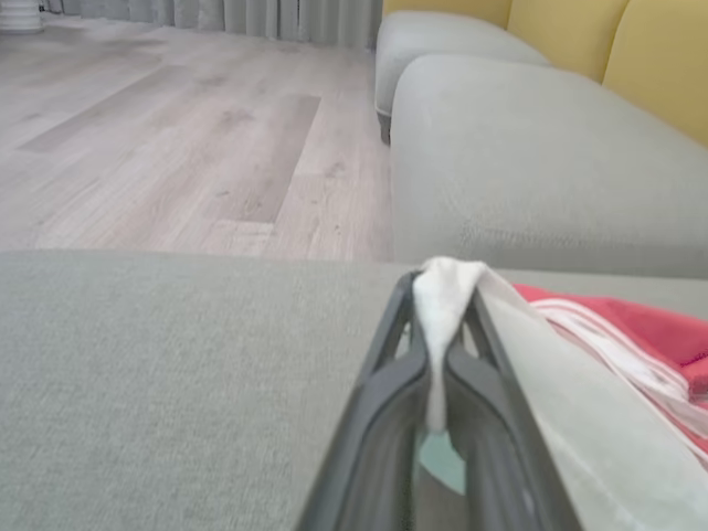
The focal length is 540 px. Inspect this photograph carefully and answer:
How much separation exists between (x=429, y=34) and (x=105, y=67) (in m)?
1.41

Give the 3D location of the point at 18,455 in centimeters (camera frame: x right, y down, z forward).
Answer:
(-14.4, 8.2, 25.4)

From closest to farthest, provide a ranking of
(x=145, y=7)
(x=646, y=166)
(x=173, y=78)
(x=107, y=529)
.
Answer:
(x=107, y=529), (x=646, y=166), (x=173, y=78), (x=145, y=7)

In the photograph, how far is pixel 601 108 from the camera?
3.259ft

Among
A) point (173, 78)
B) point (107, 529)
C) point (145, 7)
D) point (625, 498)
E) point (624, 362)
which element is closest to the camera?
point (625, 498)

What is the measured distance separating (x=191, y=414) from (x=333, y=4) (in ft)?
11.58

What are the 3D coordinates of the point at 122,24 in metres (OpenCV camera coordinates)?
(-1.357, -1.422, 3.309)

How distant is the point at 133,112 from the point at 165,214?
0.80 metres

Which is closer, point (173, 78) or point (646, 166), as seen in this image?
point (646, 166)

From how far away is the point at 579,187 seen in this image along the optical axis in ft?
2.09

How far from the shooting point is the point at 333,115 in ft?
6.78

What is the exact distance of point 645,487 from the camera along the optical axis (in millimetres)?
117

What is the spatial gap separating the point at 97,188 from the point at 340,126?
2.846ft

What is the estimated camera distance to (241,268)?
0.41 metres

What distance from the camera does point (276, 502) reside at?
0.23 m

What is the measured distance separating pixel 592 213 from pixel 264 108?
1675 mm

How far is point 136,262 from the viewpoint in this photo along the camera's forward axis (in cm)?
42.3

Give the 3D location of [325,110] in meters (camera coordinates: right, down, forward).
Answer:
(-0.109, -0.603, 2.113)

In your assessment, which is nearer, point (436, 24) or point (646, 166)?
point (646, 166)

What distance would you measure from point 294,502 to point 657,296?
32.3cm

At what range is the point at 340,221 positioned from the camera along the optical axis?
131.1cm

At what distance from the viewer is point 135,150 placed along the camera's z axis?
159.1 cm

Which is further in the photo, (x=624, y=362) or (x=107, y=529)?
(x=624, y=362)
